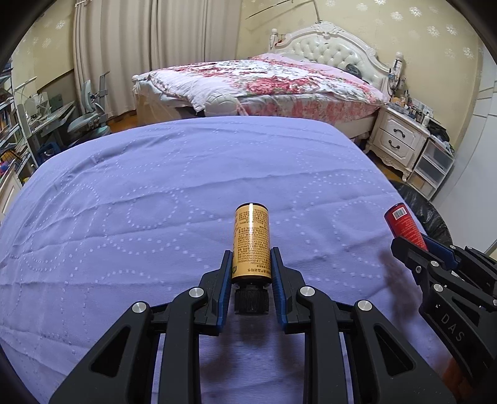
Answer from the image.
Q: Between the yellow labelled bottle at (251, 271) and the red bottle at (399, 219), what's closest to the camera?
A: yellow labelled bottle
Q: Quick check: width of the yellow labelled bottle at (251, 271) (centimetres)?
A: 2.1
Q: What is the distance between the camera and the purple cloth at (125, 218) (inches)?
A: 6.5
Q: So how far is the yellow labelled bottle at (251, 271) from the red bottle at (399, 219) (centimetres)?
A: 12.7
